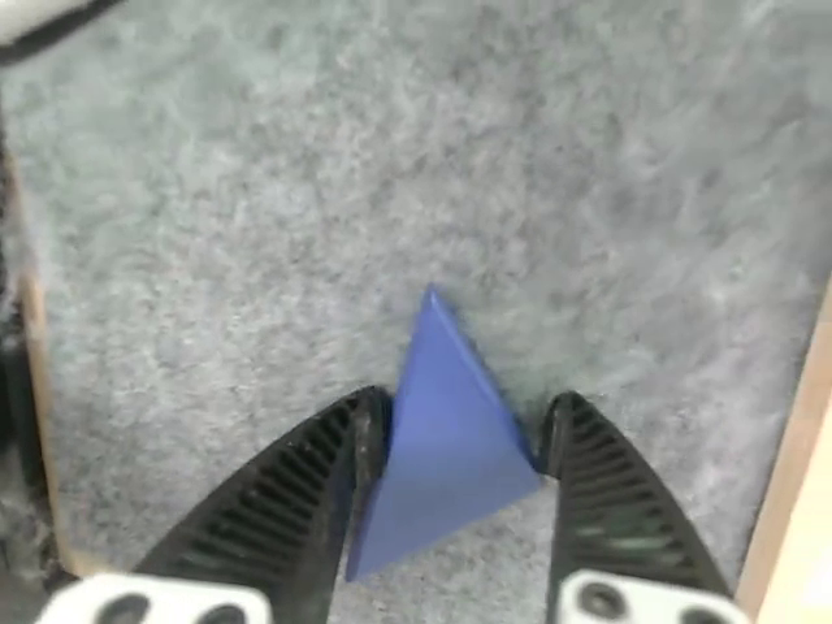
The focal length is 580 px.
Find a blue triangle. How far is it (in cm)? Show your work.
Pixel: (449, 442)
Edges: (391, 434), (539, 476)
Span in the image = sqrt((539 - 391)^2 + (476 - 434)^2) = 154 px
True span: about 3.0 cm
Distance from the camera = focal length * true span / span in the image = 580 * 3.0 / 154 = 11.3 cm
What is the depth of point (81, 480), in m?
0.12
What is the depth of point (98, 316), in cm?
10.7
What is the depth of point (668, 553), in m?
0.08
